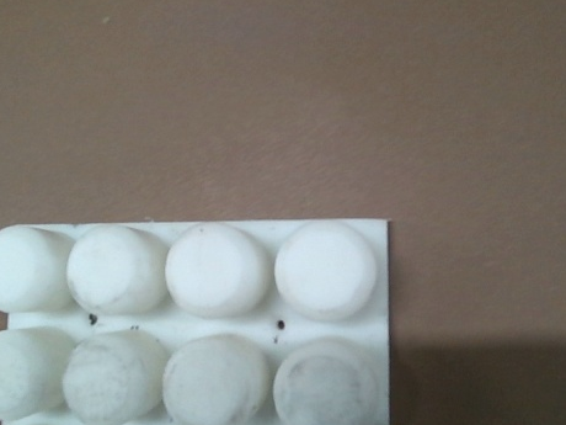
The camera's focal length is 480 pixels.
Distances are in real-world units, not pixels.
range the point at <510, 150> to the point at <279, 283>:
7.7 centimeters
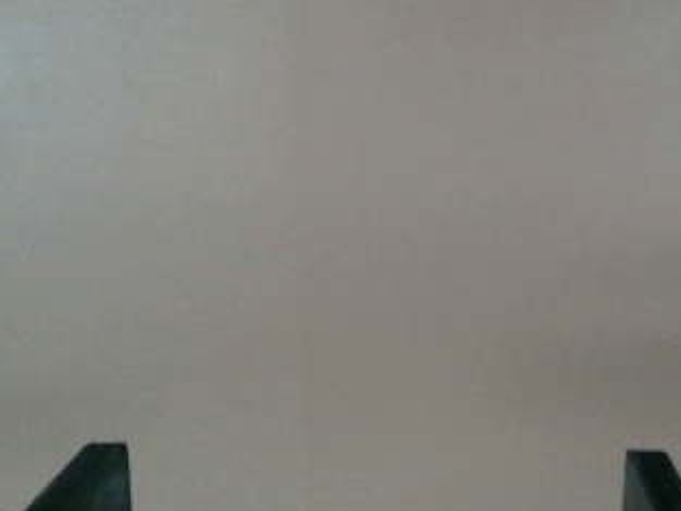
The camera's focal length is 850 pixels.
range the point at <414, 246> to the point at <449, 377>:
9.5 centimeters
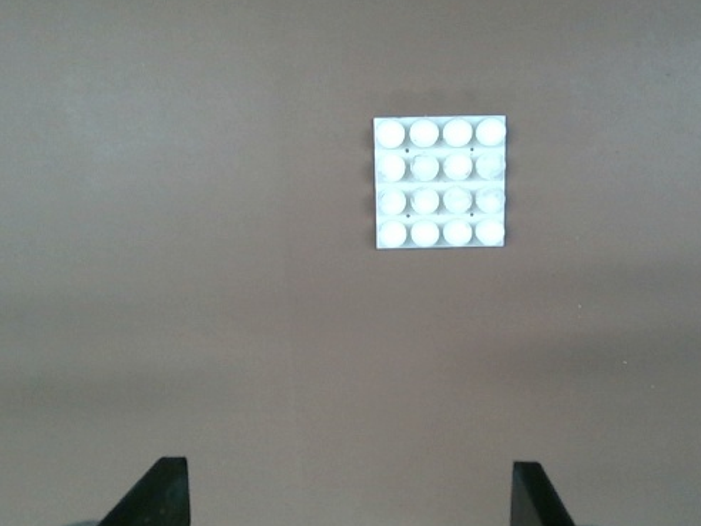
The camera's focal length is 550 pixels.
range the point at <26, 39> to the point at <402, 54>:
36.0 centimeters
